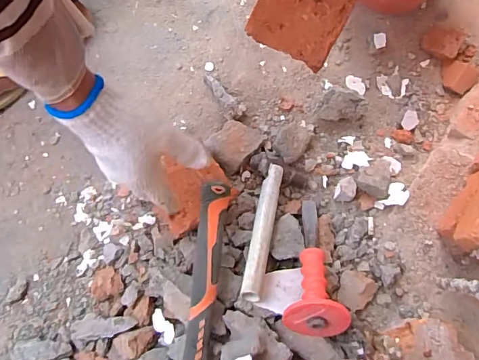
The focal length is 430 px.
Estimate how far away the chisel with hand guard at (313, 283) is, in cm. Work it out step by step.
Endpoints: (314, 202), (291, 330)
Real span ≈ 17.0 cm
Span in pixels = √((314 - 291)² + (330 - 202)²) = 130 px
Depth = focal length × real span / span in pixels = 430 × 17.0 / 130 = 56.2 cm
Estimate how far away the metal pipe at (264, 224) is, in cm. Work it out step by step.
Endpoints: (276, 164), (248, 301)
Real span ≈ 18.7 cm
Span in pixels = √((276 - 248)² + (301 - 164)²) = 140 px
Depth = focal length × real span / span in pixels = 430 × 18.7 / 140 = 57.4 cm
